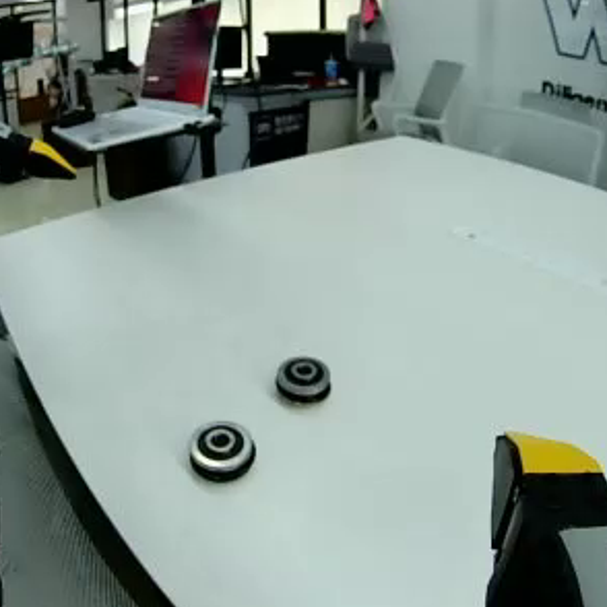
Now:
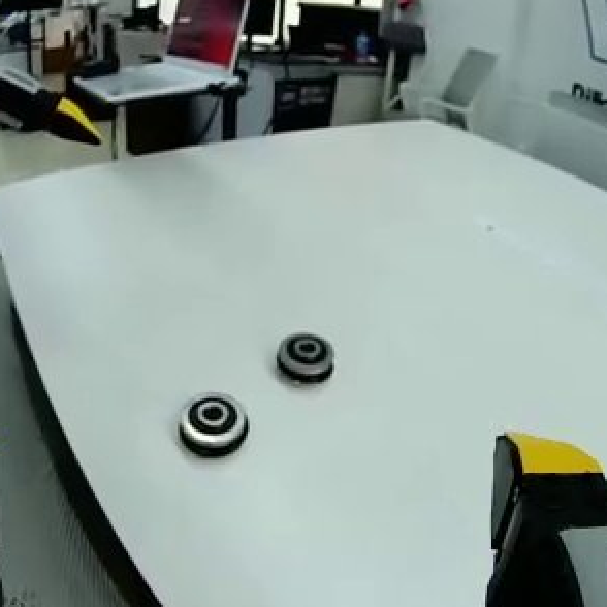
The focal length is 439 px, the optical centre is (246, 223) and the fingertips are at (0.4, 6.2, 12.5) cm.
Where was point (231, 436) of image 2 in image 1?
[239, 460]
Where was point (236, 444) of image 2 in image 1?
[245, 468]
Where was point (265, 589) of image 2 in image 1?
[282, 603]
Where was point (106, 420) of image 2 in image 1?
[118, 456]
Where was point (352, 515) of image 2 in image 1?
[359, 526]
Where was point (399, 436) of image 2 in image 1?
[398, 448]
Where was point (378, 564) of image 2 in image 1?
[387, 571]
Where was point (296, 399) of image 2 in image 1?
[297, 420]
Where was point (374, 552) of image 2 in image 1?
[382, 560]
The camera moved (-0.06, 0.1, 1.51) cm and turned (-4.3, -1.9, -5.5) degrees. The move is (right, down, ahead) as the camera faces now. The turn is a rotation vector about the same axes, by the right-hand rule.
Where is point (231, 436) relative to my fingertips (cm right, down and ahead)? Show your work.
Match in image 1: (239, 460)
Lens distortion: too large to triangulate
Estimated depth ≈ 24.5 cm
Right of the camera ≈ -0.9 cm
Down from the camera ≈ 13.0 cm
Offset = (right, down, depth) - fingertips = (-0.9, 13.0, 24.5) - (0.4, 6.2, 12.5) = (-1.3, 6.8, 12.0) cm
Between the fingers? no
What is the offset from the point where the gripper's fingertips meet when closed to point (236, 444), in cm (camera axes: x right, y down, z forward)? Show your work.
Match in image 1: (245, 468)
Lens distortion: too large to triangulate
Estimated depth ≈ 24.8 cm
Right of the camera ≈ -0.6 cm
Down from the camera ≈ 13.8 cm
Offset = (right, down, depth) - fingertips = (-0.6, 13.8, 24.8) - (0.4, 6.2, 12.5) = (-1.0, 7.6, 12.3) cm
Between the fingers? no
